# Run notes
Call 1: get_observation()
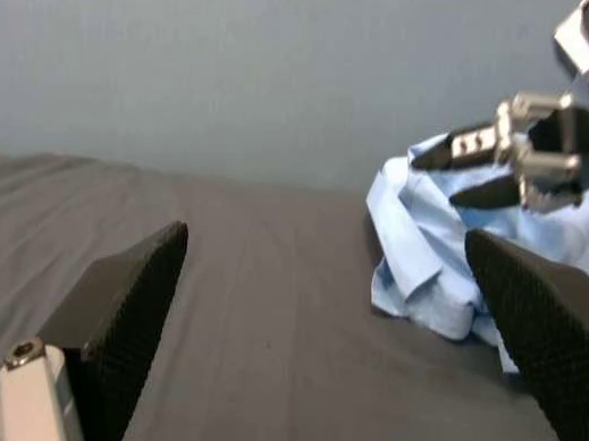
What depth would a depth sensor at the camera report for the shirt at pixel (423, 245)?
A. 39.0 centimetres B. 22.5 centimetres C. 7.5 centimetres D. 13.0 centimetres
A. 39.0 centimetres
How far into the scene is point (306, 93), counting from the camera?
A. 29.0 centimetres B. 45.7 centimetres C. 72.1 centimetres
C. 72.1 centimetres
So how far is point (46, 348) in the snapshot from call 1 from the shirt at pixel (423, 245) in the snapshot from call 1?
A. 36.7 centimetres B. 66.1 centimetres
A. 36.7 centimetres
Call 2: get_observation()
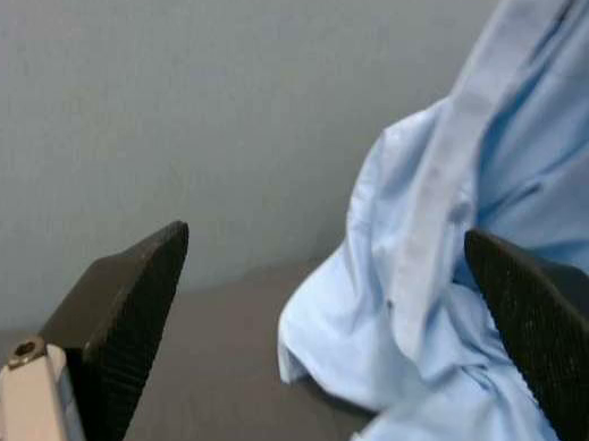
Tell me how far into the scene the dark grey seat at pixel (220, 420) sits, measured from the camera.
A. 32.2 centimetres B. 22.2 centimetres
A. 32.2 centimetres
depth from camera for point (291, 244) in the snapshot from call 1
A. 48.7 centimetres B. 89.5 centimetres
A. 48.7 centimetres
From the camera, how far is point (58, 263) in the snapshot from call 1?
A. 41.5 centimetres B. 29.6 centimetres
A. 41.5 centimetres
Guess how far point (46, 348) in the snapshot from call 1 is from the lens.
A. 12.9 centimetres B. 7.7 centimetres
B. 7.7 centimetres
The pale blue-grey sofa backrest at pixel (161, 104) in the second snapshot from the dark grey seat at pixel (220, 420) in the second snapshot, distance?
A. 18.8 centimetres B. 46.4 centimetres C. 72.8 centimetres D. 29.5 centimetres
D. 29.5 centimetres
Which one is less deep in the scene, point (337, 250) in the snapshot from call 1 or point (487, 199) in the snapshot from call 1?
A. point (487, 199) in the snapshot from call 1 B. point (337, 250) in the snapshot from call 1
A. point (487, 199) in the snapshot from call 1
